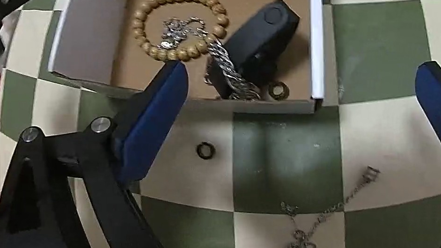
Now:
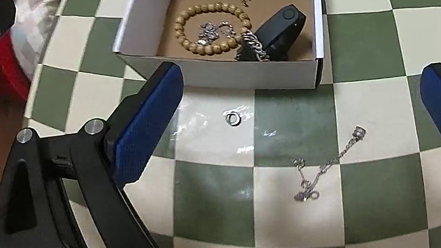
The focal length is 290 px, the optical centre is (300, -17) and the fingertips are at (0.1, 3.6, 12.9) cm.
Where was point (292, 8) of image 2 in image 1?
[279, 6]
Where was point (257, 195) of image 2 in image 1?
[239, 246]
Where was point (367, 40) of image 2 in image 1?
[385, 40]
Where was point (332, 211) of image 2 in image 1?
out of view
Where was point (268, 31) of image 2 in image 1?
[247, 39]
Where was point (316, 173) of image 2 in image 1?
[312, 222]
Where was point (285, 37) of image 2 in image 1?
[271, 45]
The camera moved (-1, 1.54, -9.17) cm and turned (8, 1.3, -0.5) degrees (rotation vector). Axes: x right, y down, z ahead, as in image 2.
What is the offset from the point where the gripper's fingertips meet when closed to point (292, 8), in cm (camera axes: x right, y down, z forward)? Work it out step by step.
In image 1: (279, 6)
Lens distortion: small
With the camera's turn undone = (279, 6) rotated by (-8, -1.3, 0.5) degrees = (271, 47)
Shift in y = 47 - 8 = 39 px
Pixels from centre = 47 - (-17) = 64 px
Depth = (focal length · move down - pixels from centre · move ahead) / shift = (290 · 1.54 - 64 · (-9.17)) / 39 = (446.6 - (-586.88)) / 39 = 1033.48 / 39 = 26.5 cm
Right of the camera = (x - centre x) · depth / focal length = (292 - 300) · 26.5 / 290 = -0.7 cm
Down from the camera = (y - centre y) · depth / focal length = (8 - (-17)) · 26.5 / 290 = 2.3 cm
Offset = (right, down, depth) - fingertips = (-0.7, 2.3, 26.5) - (0.1, 3.6, 12.9) = (-0.8, -1.3, 13.6) cm
Would the fingertips close on that exact spot? no
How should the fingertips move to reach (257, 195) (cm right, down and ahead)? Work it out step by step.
In image 1: (239, 246)
Lens distortion: too large to triangulate
Estimated depth ≈ 20.1 cm
Right of the camera ≈ -3.8 cm
Down from the camera ≈ 18.7 cm
Offset = (right, down, depth) - fingertips = (-3.8, 18.7, 20.1) - (0.1, 3.6, 12.9) = (-3.9, 15.1, 7.2) cm
Would the fingertips close on that exact spot? no
